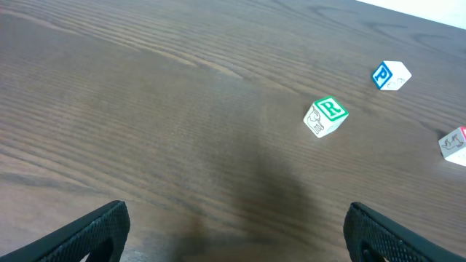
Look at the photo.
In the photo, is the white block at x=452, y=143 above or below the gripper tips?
above
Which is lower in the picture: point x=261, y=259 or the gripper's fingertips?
point x=261, y=259
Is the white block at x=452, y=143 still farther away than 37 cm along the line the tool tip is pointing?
no
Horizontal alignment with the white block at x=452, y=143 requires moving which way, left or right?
right
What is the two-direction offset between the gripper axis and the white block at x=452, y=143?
25.2 cm right, then 5.9 cm down
